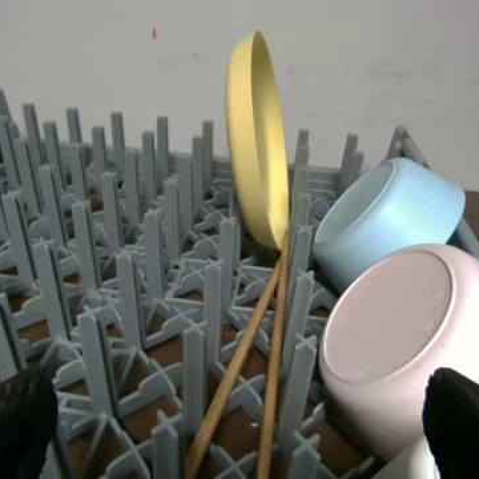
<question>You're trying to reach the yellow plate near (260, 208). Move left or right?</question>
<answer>Right, as far as I can tell.</answer>
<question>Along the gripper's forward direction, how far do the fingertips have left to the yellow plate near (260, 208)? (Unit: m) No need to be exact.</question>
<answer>Roughly 0.22 m ahead of the tips.</answer>
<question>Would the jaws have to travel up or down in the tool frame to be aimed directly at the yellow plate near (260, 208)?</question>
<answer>Shift down.</answer>
